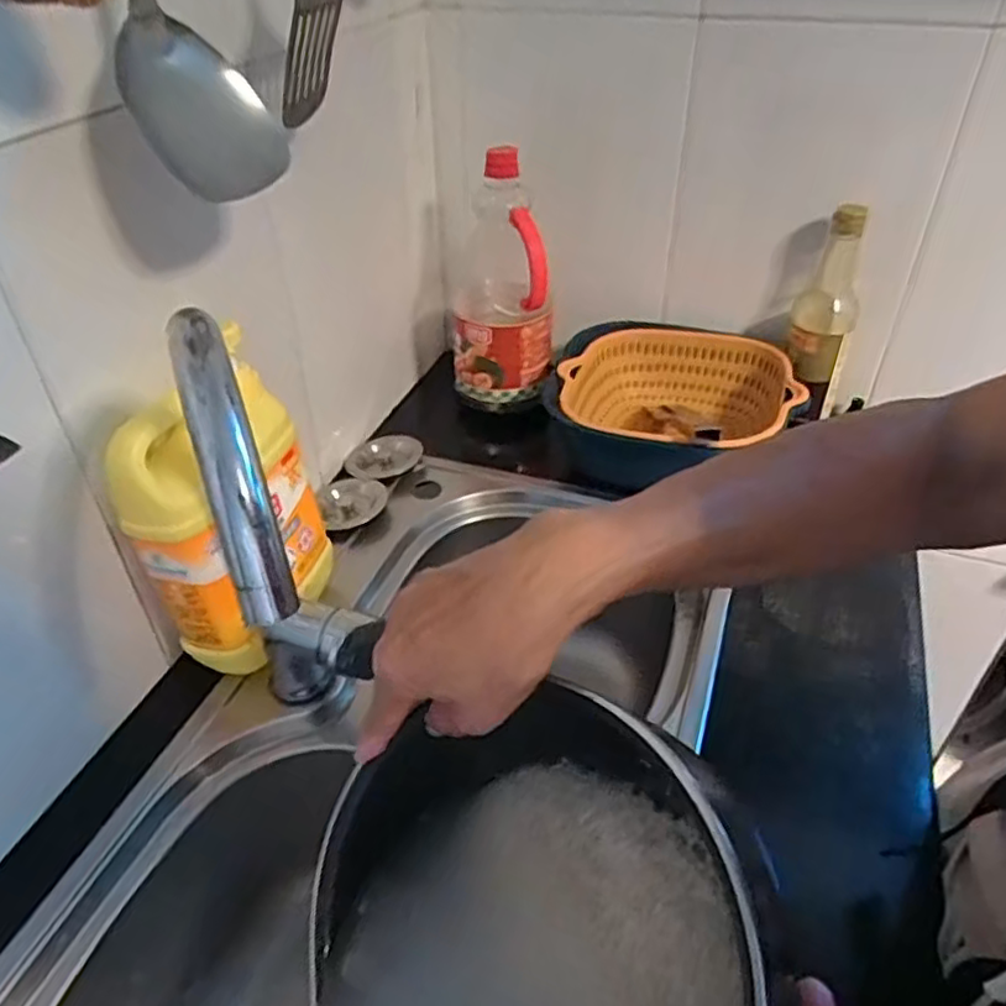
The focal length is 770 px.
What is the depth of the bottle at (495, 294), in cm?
86.7
